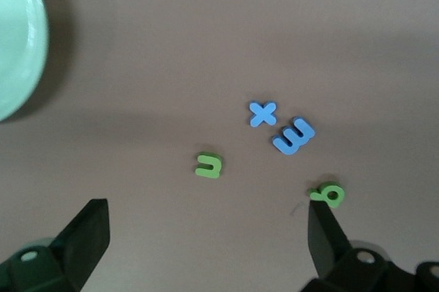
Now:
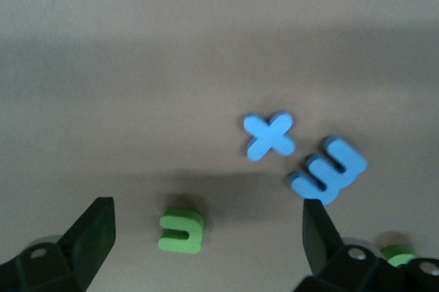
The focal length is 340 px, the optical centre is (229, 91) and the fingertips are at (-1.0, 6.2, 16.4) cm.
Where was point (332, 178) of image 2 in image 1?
[296, 139]
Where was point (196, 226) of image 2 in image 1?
[218, 162]
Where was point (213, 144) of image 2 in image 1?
[231, 116]
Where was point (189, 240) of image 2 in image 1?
[213, 170]
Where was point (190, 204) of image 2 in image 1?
[215, 150]
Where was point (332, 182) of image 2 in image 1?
[295, 142]
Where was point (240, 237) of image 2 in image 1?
[242, 171]
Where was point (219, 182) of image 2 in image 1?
[232, 138]
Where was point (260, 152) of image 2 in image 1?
[257, 122]
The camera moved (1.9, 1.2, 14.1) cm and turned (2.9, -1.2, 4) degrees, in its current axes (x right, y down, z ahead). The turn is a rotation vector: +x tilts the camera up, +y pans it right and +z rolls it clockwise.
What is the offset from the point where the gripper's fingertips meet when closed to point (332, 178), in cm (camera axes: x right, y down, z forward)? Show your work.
In image 1: (296, 139)
Lens distortion: small
Corrected for the turn = (296, 139) rotated by (-2.9, 1.2, -4) degrees = (308, 152)
Disparity in y = 152 − 178 = -26 px
Pixels from centre = 152 − 91 = 61 px
Depth = (focal length × move down − pixels from centre × move ahead) / disparity = (340 × 1.2 − 61 × 14.1) / (-26) = (408 − 860.1) / (-26) = -452.1 / (-26) = 17.4 cm
Right of the camera = (x − centre x) × depth / focal length = (332 − 229) × 17.4 / 340 = 5.3 cm
Down from the camera = (y − centre y) × depth / focal length = (178 − 91) × 17.4 / 340 = 4.5 cm
Offset = (right, down, depth) − fingertips = (5.3, 4.5, 17.4) − (-1.0, 6.2, 16.4) = (6.3, -1.7, 1.0) cm
Is that point where the fingertips would close? no
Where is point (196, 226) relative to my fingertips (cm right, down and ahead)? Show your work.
In image 1: (218, 162)
Lens distortion: small
Corrected for the turn = (218, 162) rotated by (-2.9, 1.2, -4) degrees = (231, 180)
Disparity in y = 180 − 226 = -46 px
Pixels from centre = 180 − 91 = 89 px
Depth = (focal length × move down − pixels from centre × move ahead) / disparity = (340 × 1.2 − 89 × 14.1) / (-46) = (408 − 1254.9) / (-46) = -846.9 / (-46) = 18.4 cm
Right of the camera = (x − centre x) × depth / focal length = (196 − 229) × 18.4 / 340 = -1.8 cm
Down from the camera = (y − centre y) × depth / focal length = (226 − 91) × 18.4 / 340 = 7.3 cm
Offset = (right, down, depth) − fingertips = (-1.8, 7.3, 18.4) − (-1.0, 6.2, 16.4) = (-0.8, 1.1, 2.0) cm
Is that point where the fingertips would close? no
